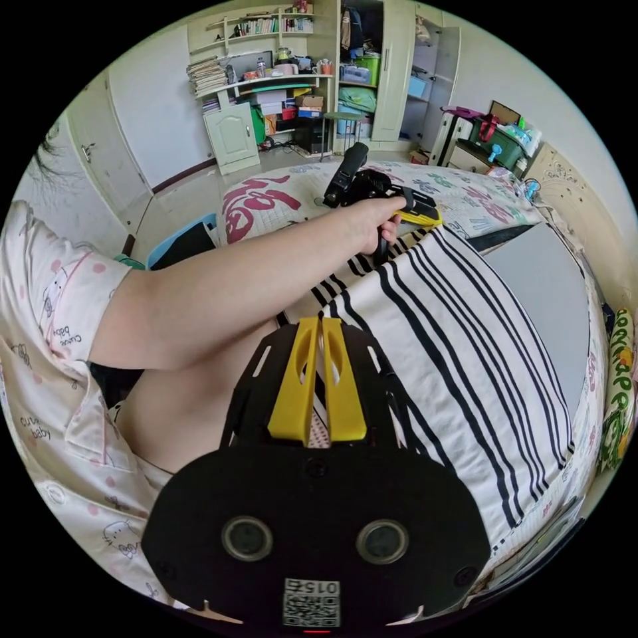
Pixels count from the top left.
**Question:** i need the depth for the surface at 257,158
A: 276 cm
B: 188 cm
**Answer:** B

**Question:** Say the depth of the surface at 474,273.
A: 18 cm
B: 30 cm
C: 11 cm
**Answer:** B

**Question:** What's the distance from my viewpoint to the surface at 388,287?
A: 30 cm
B: 114 cm
C: 15 cm
D: 58 cm
**Answer:** A

**Question:** What's the spatial distance between the surface at 388,287 and the surface at 393,331?
A: 6 cm
B: 8 cm
**Answer:** B

**Question:** Give me the range from the camera to the surface at 432,244.
A: 33 cm
B: 23 cm
**Answer:** A

**Question:** In this picture, how far from the camera is the surface at 411,294?
A: 29 cm
B: 6 cm
C: 17 cm
D: 10 cm
**Answer:** A

**Question:** What's the camera depth reading for the surface at 473,282?
A: 29 cm
B: 17 cm
C: 10 cm
D: 49 cm
**Answer:** A

**Question:** Tell me how far into the scene the surface at 393,331 sits, measured from the camera.
A: 26 cm
B: 16 cm
**Answer:** A

